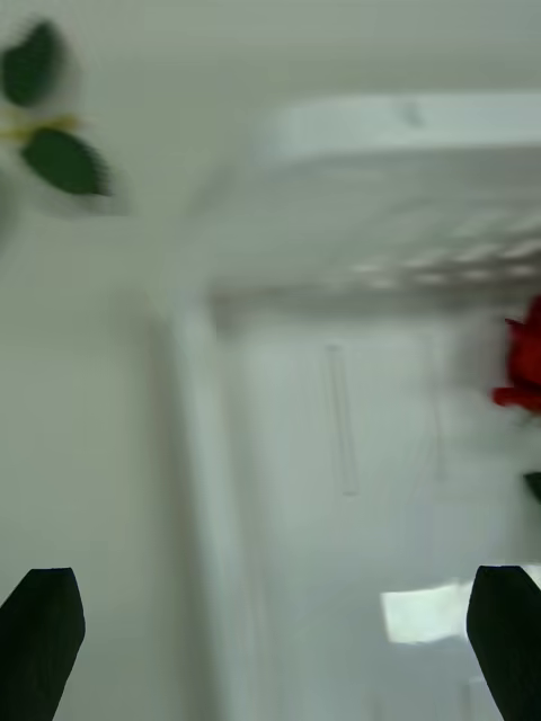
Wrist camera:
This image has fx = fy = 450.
In this photo, with respect to the green leaf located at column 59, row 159, does the red flower appear left or right?
right
Is the green leaf wider than a width of 2.3 inches? Reply YES or NO.
NO
Which way in the image, up or down, should the robot move the red flower to put it at the green leaf?
up
